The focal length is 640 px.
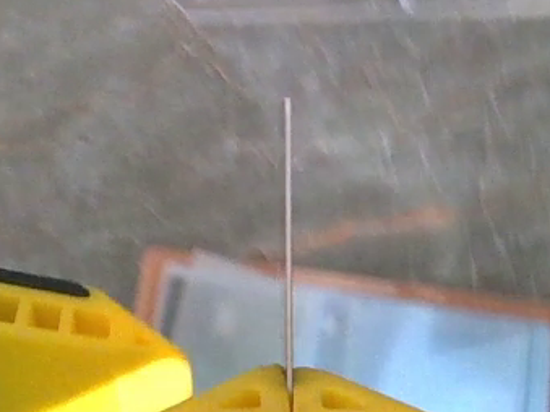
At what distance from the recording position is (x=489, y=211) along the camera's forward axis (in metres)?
0.190

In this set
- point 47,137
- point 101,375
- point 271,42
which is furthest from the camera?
point 47,137

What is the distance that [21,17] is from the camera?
1.083 feet

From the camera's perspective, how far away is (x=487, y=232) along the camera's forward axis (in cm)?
18.9

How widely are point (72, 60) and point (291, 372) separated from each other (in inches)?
9.98

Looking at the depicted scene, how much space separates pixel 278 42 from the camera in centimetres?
24.1

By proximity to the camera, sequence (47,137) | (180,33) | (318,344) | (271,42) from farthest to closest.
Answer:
(47,137) > (180,33) > (271,42) > (318,344)

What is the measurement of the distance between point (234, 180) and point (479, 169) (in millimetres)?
92

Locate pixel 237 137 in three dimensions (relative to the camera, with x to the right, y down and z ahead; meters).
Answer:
(-0.014, -0.027, 0.244)

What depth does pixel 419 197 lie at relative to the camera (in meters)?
0.202

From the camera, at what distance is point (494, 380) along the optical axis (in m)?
0.179

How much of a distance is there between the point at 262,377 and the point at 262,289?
0.447 ft

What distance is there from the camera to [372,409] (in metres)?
0.078

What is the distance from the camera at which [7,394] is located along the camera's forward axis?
0.166 meters

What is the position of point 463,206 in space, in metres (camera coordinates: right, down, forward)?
(0.058, 0.000, 0.194)

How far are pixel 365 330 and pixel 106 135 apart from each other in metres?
0.148

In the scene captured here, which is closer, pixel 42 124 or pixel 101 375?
pixel 101 375

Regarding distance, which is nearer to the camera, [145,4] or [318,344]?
[318,344]

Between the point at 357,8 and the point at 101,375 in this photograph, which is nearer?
the point at 101,375

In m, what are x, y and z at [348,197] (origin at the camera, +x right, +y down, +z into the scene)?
(0.025, -0.003, 0.215)

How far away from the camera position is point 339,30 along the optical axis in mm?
228

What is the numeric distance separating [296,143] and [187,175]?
0.050 metres

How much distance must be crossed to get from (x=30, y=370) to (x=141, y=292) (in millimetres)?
92
